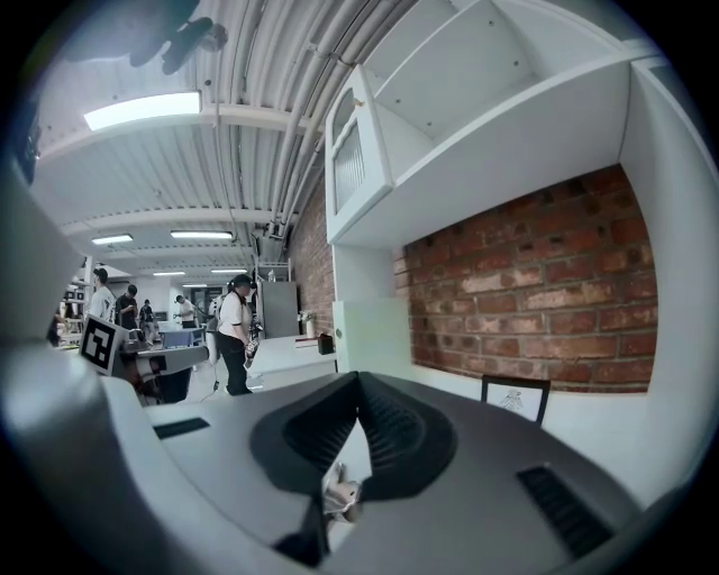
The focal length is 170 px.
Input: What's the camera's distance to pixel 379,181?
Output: 0.281 meters
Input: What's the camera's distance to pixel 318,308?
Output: 1.711 meters
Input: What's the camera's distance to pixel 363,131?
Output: 0.322 meters
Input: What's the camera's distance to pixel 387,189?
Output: 0.280 meters
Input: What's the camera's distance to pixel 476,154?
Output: 0.182 meters
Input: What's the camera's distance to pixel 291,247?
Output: 3.105 meters
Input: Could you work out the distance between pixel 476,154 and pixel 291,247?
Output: 3.364 meters
